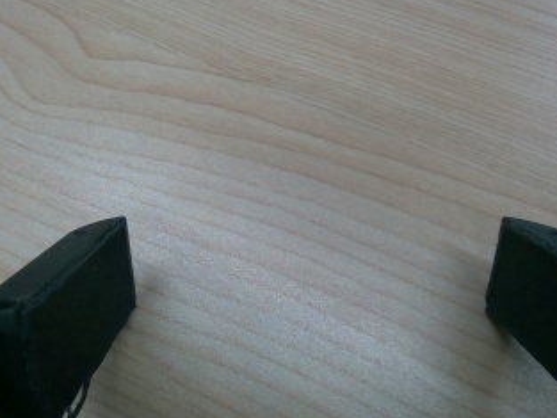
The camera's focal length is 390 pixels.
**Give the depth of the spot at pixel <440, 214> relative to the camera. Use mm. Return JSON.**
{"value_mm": 111}

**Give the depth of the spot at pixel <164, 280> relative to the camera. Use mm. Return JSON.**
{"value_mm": 102}

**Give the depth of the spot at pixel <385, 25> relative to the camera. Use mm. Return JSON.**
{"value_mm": 146}

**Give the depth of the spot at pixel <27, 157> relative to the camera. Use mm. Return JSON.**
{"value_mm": 119}

